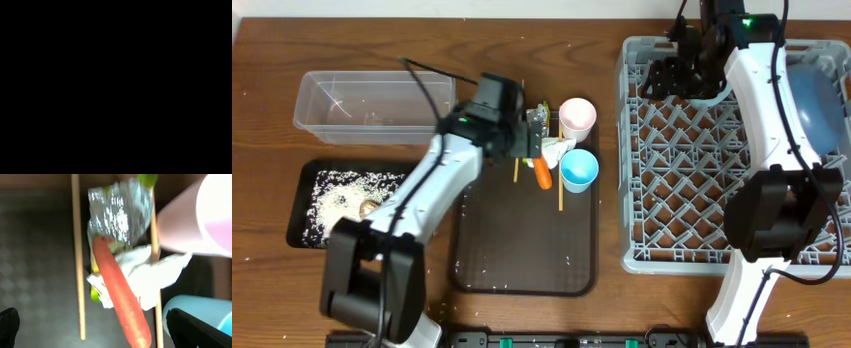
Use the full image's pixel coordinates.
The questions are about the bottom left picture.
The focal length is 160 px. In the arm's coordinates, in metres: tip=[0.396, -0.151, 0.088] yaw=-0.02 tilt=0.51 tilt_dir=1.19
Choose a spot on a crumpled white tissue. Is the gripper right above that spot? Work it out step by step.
Crumpled white tissue: at (158, 276)
Spot straight below the gripper: (79, 292)
Gap right in the picture ≈ 0.090 m
Gap up in the picture ≈ 0.018 m
Picture right, in the arm's axes = (cos(yaw), sin(yaw)) = (cos(-0.02), sin(-0.02)) = (1.000, -0.020)
Picture up, in the arm's axes = (-sin(yaw), cos(yaw)) = (0.020, 1.000)
Move = gap right × picture right + gap up × picture up = 0.090 × (1.000, -0.020) + 0.018 × (0.020, 1.000) = (0.090, 0.016) m
Target = tip + move = (0.396, -0.151) + (0.090, 0.016) = (0.486, -0.135) m
Length of the move = √(0.090² + 0.016²) = 0.091 m
Lined up (within 0.02 m)? 0.091 ≥ 0.02, so no
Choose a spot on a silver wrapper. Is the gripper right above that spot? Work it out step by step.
Silver wrapper: at (120, 212)
Spot straight below the gripper: (79, 292)
Gap right in the picture ≈ 0.043 m
Gap up in the picture ≈ 0.089 m
Picture right, in the arm's axes = (cos(yaw), sin(yaw)) = (cos(-0.02), sin(-0.02)) = (1.000, -0.020)
Picture up, in the arm's axes = (-sin(yaw), cos(yaw)) = (0.020, 1.000)
Move = gap right × picture right + gap up × picture up = 0.043 × (1.000, -0.020) + 0.089 × (0.020, 1.000) = (0.045, 0.088) m
Target = tip + move = (0.396, -0.151) + (0.045, 0.088) = (0.441, -0.063) m
Length of the move = √(0.045² + 0.088²) = 0.099 m
Lined up (within 0.02 m)? 0.099 ≥ 0.02, so no
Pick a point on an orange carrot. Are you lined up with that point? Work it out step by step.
Orange carrot: at (120, 290)
Spot straight below the gripper: (79, 292)
Gap right in the picture ≈ 0.043 m
Gap up in the picture ≈ 0.003 m
Picture right, in the arm's axes = (cos(yaw), sin(yaw)) = (cos(-0.02), sin(-0.02)) = (1.000, -0.020)
Picture up, in the arm's axes = (-sin(yaw), cos(yaw)) = (0.020, 1.000)
Move = gap right × picture right + gap up × picture up = 0.043 × (1.000, -0.020) + 0.003 × (0.020, 1.000) = (0.043, 0.002) m
Target = tip + move = (0.396, -0.151) + (0.043, 0.002) = (0.439, -0.149) m
Length of the move = √(0.043² + 0.002²) = 0.043 m
Lined up (within 0.02 m)? 0.043 ≥ 0.02, so no
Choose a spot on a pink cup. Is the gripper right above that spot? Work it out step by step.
Pink cup: at (209, 218)
Spot straight below the gripper: (79, 292)
Gap right in the picture ≈ 0.146 m
Gap up in the picture ≈ 0.085 m
Picture right, in the arm's axes = (cos(yaw), sin(yaw)) = (cos(-0.02), sin(-0.02)) = (1.000, -0.020)
Picture up, in the arm's axes = (-sin(yaw), cos(yaw)) = (0.020, 1.000)
Move = gap right × picture right + gap up × picture up = 0.146 × (1.000, -0.020) + 0.085 × (0.020, 1.000) = (0.148, 0.082) m
Target = tip + move = (0.396, -0.151) + (0.148, 0.082) = (0.544, -0.069) m
Length of the move = √(0.148² + 0.082²) = 0.169 m
Lined up (within 0.02 m)? 0.169 ≥ 0.02, so no
